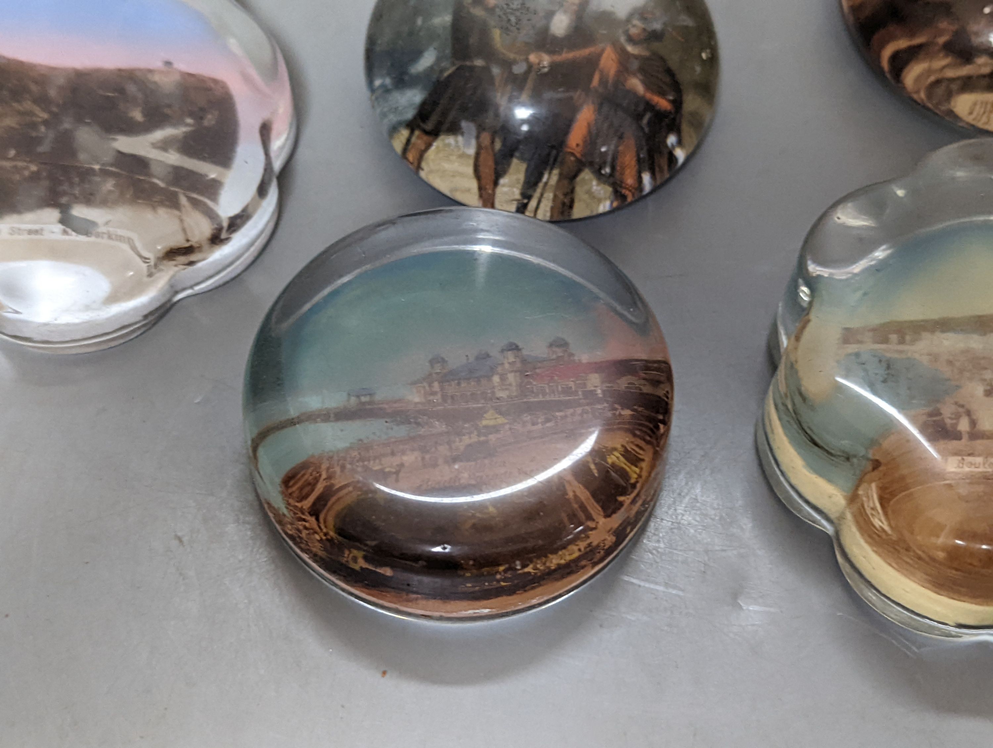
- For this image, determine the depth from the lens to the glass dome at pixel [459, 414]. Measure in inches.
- 10 in
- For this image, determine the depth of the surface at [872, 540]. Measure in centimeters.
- 25 cm
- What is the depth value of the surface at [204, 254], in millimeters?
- 285 mm
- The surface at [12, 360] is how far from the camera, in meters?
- 0.28 m
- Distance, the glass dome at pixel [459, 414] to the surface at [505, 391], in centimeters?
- 1 cm
